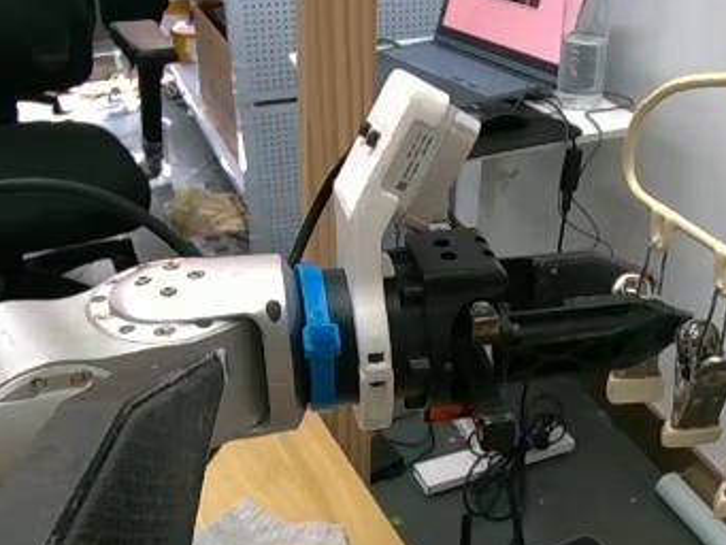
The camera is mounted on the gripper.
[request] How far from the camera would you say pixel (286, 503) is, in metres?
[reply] Roughly 0.517 m.
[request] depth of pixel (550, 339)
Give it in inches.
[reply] Roughly 11.5 in.
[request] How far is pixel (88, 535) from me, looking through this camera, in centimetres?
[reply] Roughly 6.9 cm.
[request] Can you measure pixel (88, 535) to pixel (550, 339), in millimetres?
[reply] Roughly 239 mm.
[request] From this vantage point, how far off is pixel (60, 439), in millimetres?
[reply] Roughly 77 mm.
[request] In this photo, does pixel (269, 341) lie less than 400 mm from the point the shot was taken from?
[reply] Yep.
